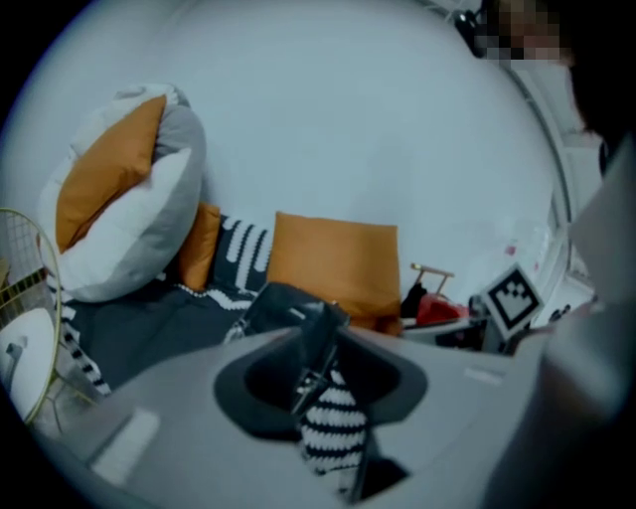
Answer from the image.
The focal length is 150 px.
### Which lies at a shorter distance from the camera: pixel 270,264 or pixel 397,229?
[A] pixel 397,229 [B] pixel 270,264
B

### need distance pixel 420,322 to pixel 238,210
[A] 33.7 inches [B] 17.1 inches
A

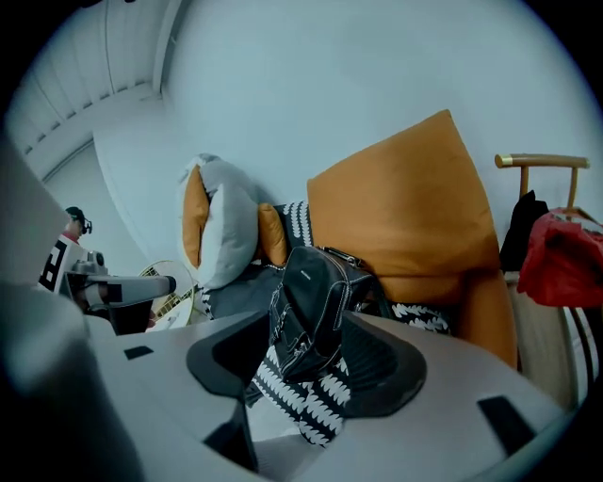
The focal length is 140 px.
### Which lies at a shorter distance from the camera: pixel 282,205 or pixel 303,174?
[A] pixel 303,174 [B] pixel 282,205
A

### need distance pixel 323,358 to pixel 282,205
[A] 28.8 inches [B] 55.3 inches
A

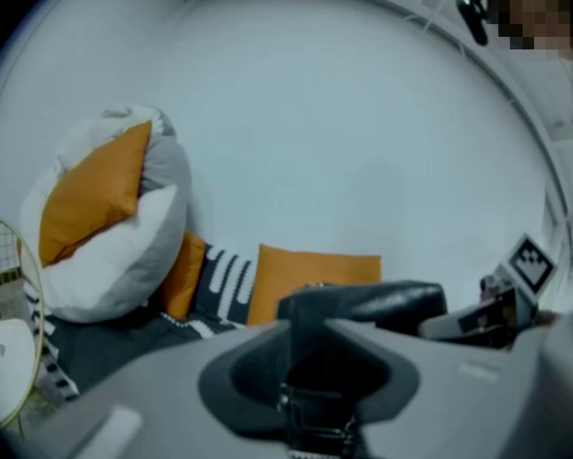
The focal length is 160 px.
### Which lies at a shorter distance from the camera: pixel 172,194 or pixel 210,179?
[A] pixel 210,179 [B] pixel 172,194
B

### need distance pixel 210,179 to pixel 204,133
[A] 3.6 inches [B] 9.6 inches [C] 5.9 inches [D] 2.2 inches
B

